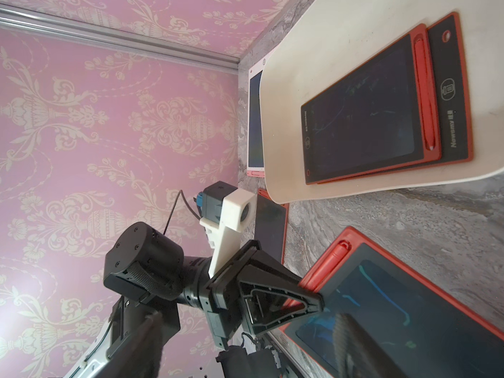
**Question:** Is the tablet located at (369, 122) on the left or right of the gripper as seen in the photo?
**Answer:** right

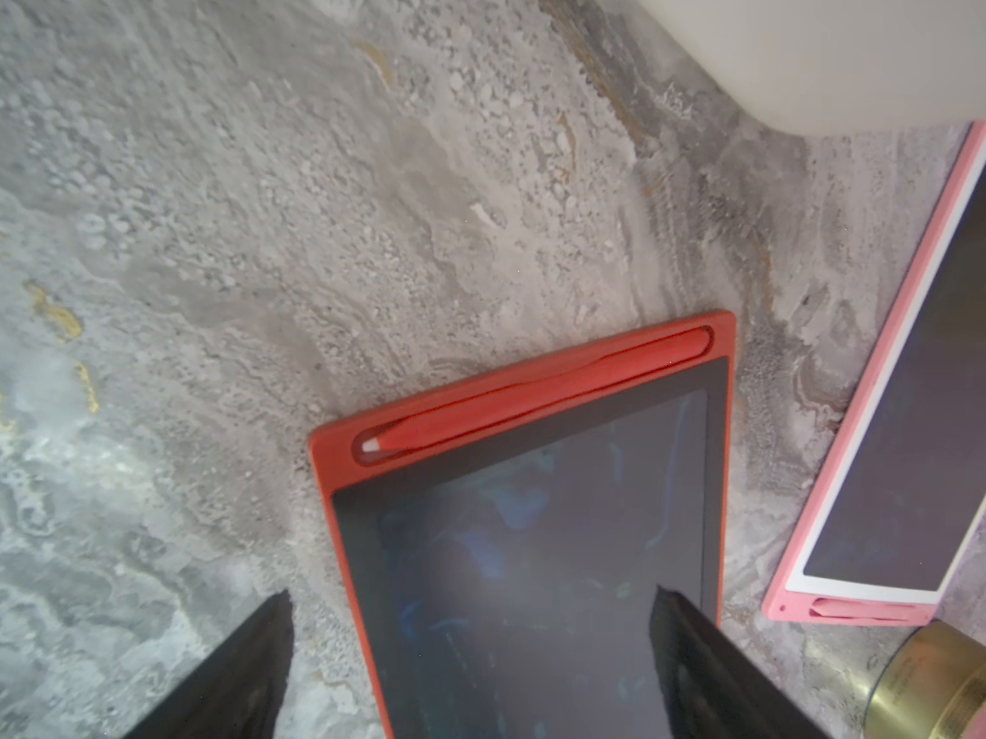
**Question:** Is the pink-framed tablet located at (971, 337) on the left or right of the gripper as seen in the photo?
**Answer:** right

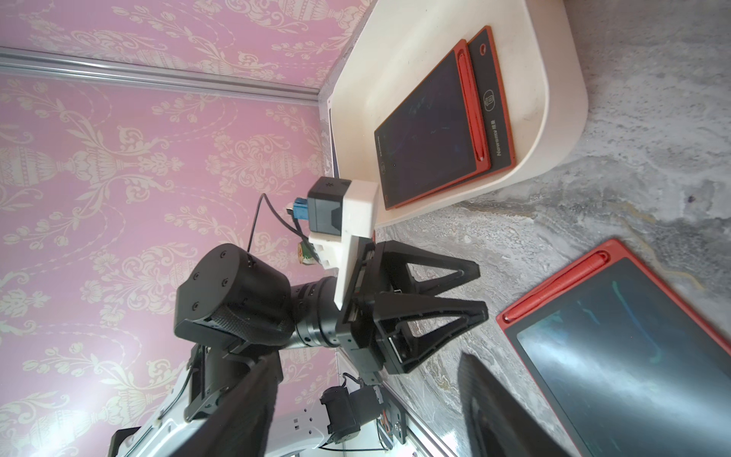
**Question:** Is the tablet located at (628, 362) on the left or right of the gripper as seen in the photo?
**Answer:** right

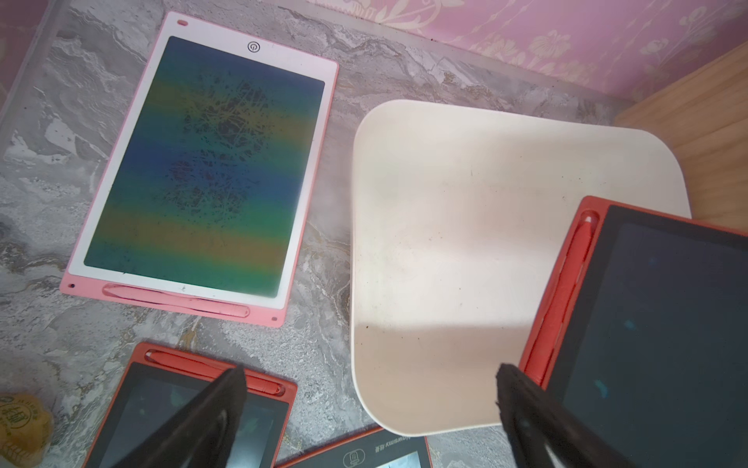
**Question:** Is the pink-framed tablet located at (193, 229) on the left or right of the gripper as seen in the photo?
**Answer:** left

